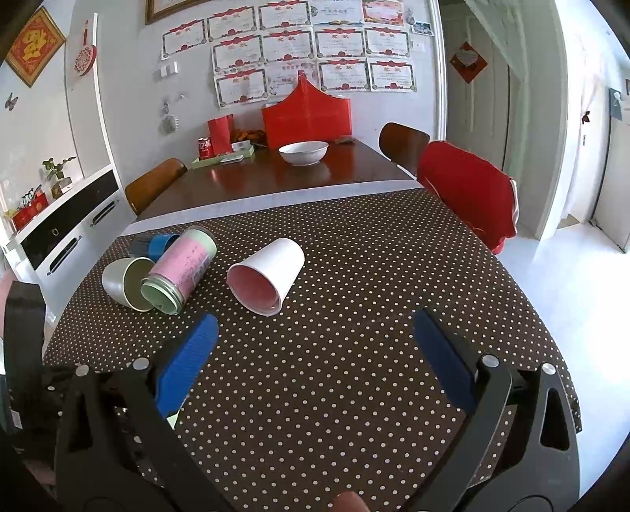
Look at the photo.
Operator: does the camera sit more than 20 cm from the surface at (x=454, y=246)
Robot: Yes
